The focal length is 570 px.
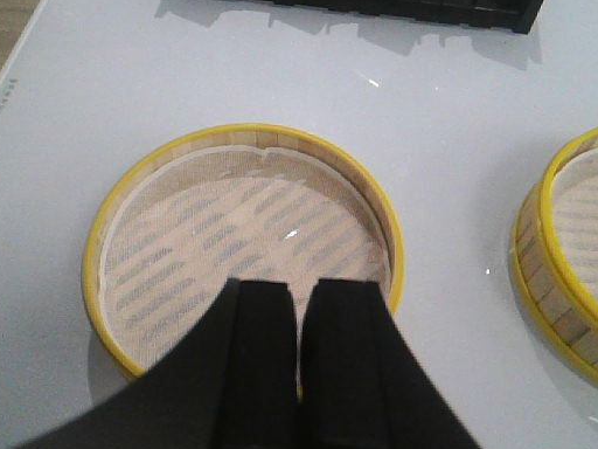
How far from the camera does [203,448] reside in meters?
0.068

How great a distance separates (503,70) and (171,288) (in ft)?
1.291

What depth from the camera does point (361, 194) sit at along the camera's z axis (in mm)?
441

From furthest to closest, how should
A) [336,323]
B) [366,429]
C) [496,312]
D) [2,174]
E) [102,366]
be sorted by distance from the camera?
[2,174] → [496,312] → [102,366] → [336,323] → [366,429]

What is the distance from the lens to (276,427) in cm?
7.6

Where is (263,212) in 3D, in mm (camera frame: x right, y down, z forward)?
(-28, -10, 451)

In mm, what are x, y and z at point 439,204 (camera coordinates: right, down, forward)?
(121, -18, 492)

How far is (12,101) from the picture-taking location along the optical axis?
53.4 cm

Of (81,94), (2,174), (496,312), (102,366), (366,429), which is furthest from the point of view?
(81,94)

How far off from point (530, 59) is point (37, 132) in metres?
0.486

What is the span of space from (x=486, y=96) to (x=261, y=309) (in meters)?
0.510

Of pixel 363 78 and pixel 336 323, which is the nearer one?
pixel 336 323

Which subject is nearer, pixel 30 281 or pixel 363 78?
pixel 30 281

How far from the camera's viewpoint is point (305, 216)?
450 mm

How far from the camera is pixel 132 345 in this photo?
388 mm

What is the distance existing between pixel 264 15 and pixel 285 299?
0.554m

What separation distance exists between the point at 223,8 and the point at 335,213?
0.295m

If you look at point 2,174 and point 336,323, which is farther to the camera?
point 2,174

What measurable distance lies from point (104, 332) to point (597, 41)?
0.560 metres

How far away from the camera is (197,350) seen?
0.088 metres

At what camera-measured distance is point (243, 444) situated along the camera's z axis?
0.072 meters

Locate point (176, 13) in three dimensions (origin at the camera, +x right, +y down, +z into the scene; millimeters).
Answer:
(-130, -225, 602)

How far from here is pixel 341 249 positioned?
0.437m
